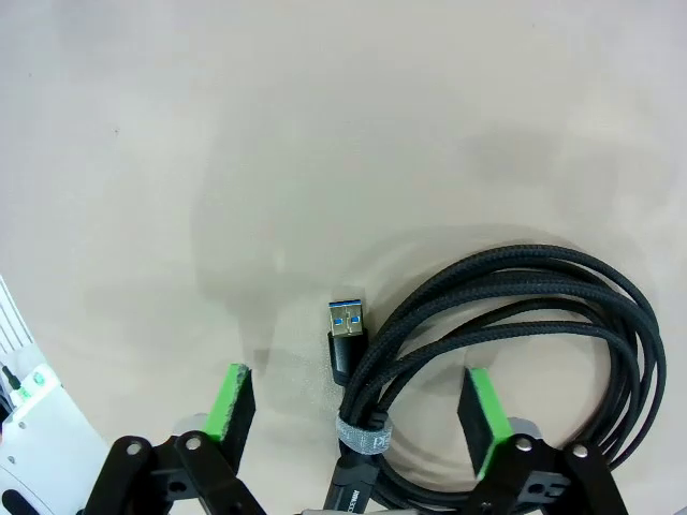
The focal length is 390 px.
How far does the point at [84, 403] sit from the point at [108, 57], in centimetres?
18.8 cm.
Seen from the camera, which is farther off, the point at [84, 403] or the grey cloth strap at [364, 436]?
The point at [84, 403].
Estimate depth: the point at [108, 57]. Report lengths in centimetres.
11.5 cm.
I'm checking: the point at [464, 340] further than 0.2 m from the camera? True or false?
False.
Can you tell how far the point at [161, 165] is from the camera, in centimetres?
13.0 cm.
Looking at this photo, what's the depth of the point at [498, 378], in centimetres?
15.0 cm.
